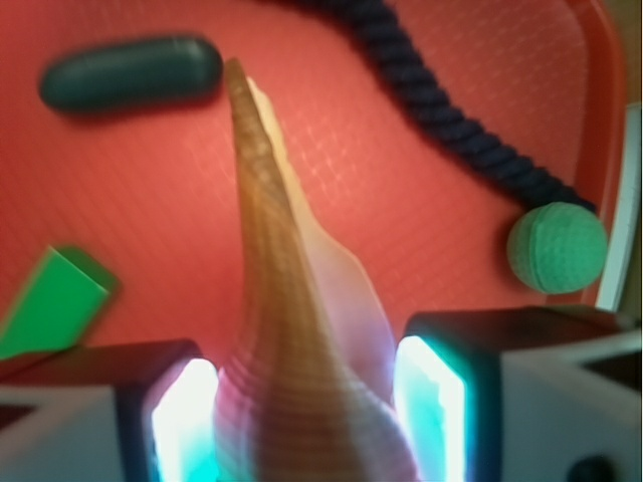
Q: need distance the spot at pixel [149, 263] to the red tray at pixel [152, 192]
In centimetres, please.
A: 3.2 centimetres
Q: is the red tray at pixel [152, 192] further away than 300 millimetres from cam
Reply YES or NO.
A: NO
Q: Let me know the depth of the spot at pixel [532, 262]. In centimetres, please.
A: 13.6 centimetres
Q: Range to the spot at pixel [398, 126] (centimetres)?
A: 15.0 centimetres
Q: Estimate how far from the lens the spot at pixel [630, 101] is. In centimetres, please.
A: 15.3 centimetres
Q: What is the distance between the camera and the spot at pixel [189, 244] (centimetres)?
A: 14.7 centimetres
